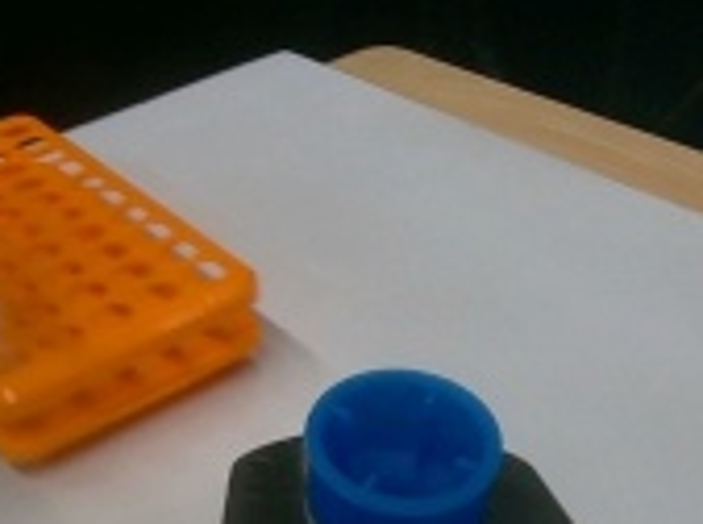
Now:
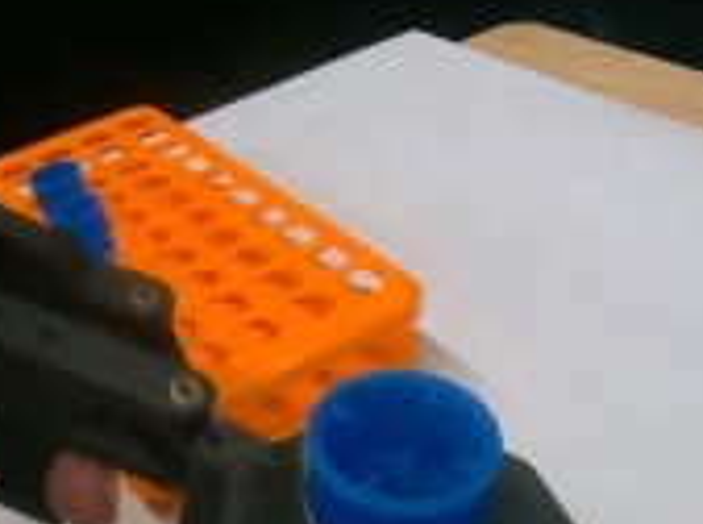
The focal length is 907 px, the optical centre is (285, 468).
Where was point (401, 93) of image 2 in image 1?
[268, 109]
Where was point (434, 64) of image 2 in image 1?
[302, 83]
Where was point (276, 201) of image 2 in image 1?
[139, 202]
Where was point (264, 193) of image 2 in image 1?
[129, 195]
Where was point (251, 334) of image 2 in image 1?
[108, 316]
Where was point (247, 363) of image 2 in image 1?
[103, 342]
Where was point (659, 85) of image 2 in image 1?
[499, 106]
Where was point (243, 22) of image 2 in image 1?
[141, 39]
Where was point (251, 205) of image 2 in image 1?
[117, 205]
